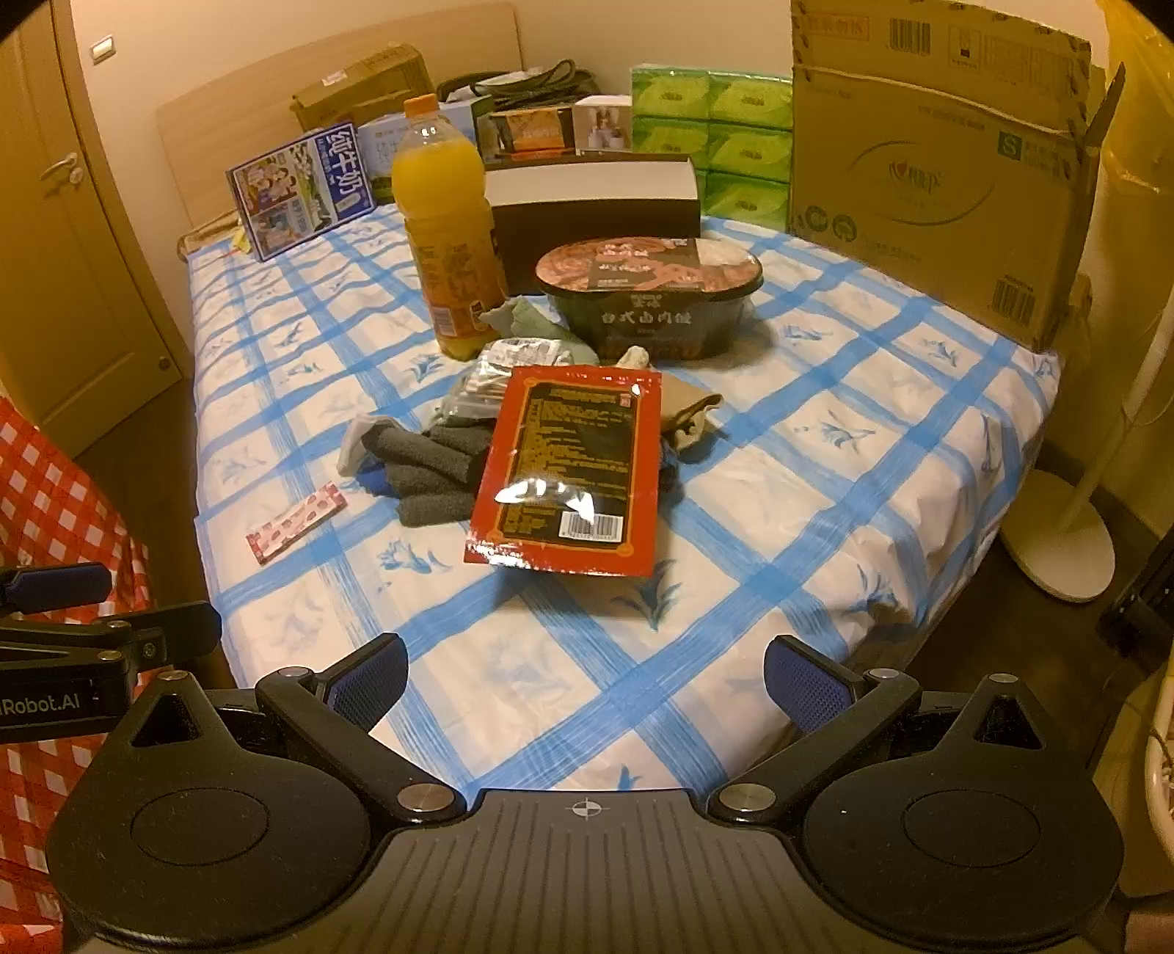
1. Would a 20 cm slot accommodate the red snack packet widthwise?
yes
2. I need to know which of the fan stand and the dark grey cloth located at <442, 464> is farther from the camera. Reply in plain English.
My answer is the fan stand.
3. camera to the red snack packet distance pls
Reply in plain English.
34.2 cm or so.
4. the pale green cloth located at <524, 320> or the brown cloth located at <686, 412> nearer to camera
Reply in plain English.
The brown cloth is closer.
